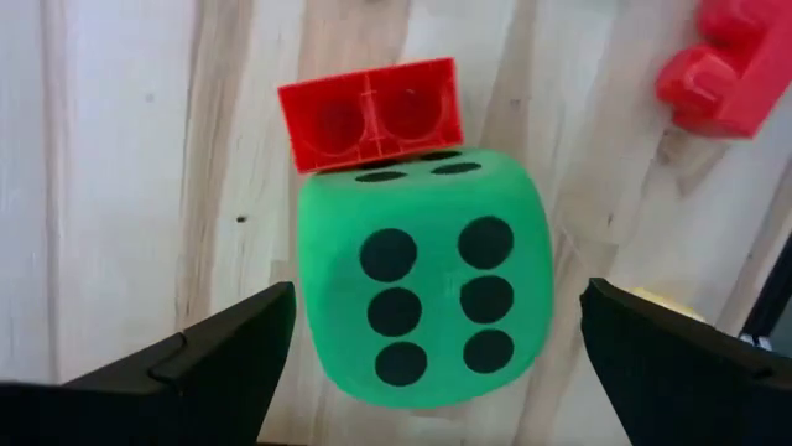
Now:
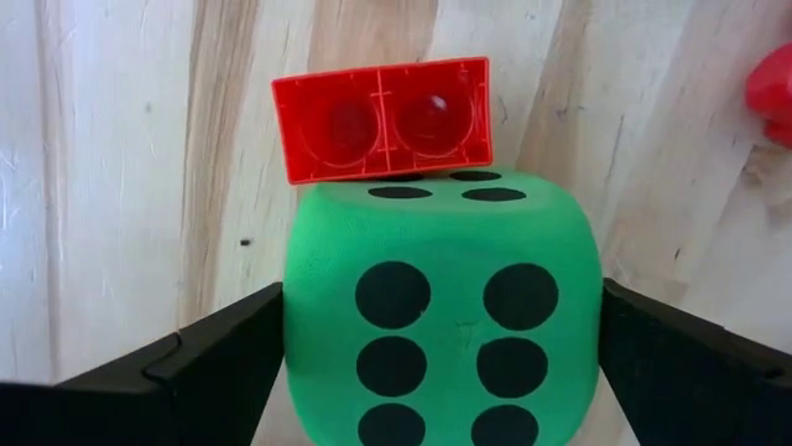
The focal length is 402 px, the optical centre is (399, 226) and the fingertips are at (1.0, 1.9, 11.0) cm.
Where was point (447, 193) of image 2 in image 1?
[424, 171]
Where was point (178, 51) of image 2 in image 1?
[178, 43]
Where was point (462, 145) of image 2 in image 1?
[437, 129]
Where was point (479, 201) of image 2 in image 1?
[448, 174]
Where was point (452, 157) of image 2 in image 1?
[430, 140]
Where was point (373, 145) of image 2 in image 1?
[362, 135]
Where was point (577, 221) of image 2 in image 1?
[522, 181]
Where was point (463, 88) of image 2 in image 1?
[435, 84]
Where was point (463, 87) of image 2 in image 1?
[435, 83]
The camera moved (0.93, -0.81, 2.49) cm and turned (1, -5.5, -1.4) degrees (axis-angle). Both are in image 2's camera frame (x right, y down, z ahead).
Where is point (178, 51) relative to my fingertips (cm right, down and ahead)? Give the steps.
Same point in image 1: (178, 43)
Lens distortion: small
Without the rotation = (178, 43) rotated by (-1, 5.5, 1.4) degrees = (231, 55)
Parallax in x = 231 - 178 = 53 px
Pixels from centre = 231 - 399 = -168 px
Depth = (focal length · move right - pixels from centre · move ahead) / parallax = (402 · 0.93 - (-168) · 2.49) / 53 = (373.86 - (-418.32)) / 53 = 792.18 / 53 = 14.9 cm
Right of the camera ≈ -8.3 cm
Down from the camera ≈ -6.6 cm
From the fingertips = (right, down, depth) - fingertips = (-8.3, -6.6, 14.9) - (1.0, 1.9, 11.0) = (-9.3, -8.5, 3.9) cm
If I closed now, would that point be between the fingertips? no
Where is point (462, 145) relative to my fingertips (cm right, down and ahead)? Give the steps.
Same point in image 1: (437, 129)
Lens distortion: small, but the parallax is too slight for a reliable depth
Depth ≈ 11.7 cm
Right of the camera = (x - centre x) · depth / focal length = (462 - 399) · 11.7 / 402 = 1.8 cm
Down from the camera = (y - centre y) · depth / focal length = (145 - 226) · 11.7 / 402 = -2.4 cm
From the fingertips = (right, down, depth) - fingertips = (1.8, -2.4, 11.7) - (1.0, 1.9, 11.0) = (0.8, -4.3, 0.7) cm
If I closed now, would that point be between the fingertips? no
